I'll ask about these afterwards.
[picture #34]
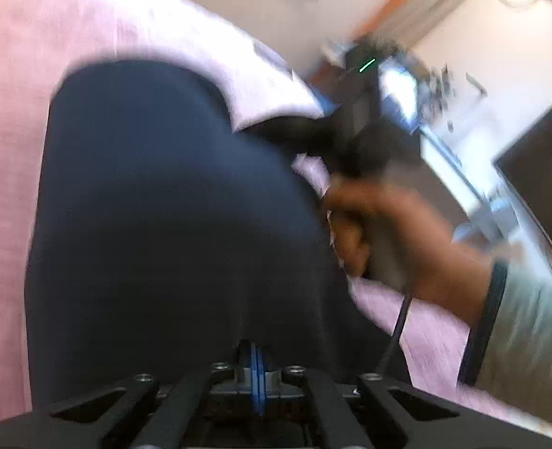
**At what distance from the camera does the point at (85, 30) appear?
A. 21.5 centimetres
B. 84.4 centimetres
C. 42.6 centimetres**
C. 42.6 centimetres

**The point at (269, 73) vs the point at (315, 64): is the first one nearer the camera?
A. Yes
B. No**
A. Yes

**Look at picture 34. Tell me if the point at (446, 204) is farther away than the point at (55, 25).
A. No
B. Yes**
B. Yes

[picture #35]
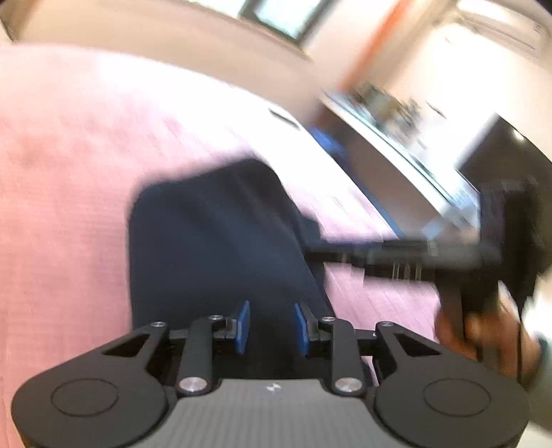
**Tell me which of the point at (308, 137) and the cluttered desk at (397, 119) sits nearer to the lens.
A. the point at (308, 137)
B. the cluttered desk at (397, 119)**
A. the point at (308, 137)

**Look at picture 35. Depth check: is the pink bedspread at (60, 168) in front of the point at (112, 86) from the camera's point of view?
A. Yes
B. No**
A. Yes

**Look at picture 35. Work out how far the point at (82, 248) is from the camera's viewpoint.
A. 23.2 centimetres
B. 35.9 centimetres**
A. 23.2 centimetres

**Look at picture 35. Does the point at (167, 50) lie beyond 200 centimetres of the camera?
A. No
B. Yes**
A. No

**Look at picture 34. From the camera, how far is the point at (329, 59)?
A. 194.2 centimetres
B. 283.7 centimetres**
A. 194.2 centimetres

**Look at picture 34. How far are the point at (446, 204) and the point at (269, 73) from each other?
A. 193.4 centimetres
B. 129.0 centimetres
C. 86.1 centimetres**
B. 129.0 centimetres

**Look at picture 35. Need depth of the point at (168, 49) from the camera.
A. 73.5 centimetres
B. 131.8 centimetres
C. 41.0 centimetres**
B. 131.8 centimetres

